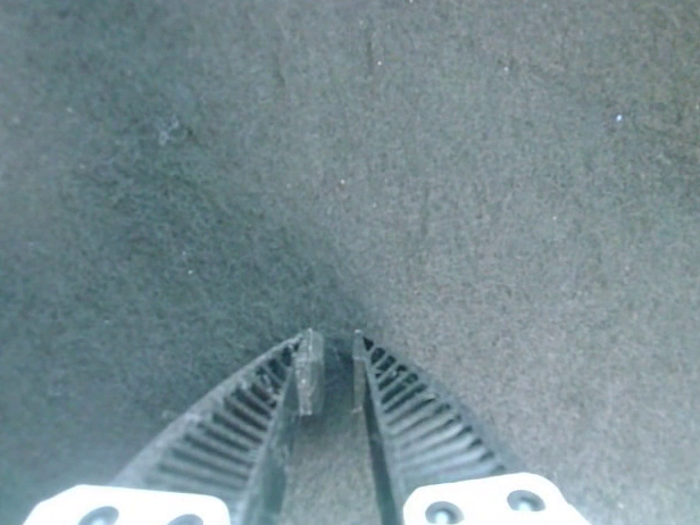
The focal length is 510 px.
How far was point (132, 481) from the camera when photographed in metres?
0.087

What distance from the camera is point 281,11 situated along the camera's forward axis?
0.140 m

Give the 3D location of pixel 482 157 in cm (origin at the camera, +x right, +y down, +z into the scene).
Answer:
(3.6, -2.8, 13.7)

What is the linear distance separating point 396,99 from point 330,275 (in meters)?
0.052

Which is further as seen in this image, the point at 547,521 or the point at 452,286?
the point at 452,286

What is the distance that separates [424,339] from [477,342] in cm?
1.4

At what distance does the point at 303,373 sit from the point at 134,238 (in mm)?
56

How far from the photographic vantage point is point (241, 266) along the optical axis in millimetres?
134

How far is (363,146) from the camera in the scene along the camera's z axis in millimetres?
140

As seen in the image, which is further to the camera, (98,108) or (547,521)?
(98,108)

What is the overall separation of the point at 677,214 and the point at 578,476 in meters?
0.075

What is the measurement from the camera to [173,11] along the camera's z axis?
135 mm

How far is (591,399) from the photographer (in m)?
0.130

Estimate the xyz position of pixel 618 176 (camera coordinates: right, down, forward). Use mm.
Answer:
(73, -23, 138)

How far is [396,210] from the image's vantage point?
138 millimetres

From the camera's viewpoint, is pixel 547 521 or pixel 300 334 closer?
pixel 547 521

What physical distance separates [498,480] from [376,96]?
0.332 ft

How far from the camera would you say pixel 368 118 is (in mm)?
141

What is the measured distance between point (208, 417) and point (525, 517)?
60 millimetres

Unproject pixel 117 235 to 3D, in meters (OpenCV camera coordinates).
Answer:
(-0.059, -0.007, 0.132)

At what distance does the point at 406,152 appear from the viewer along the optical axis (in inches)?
5.53
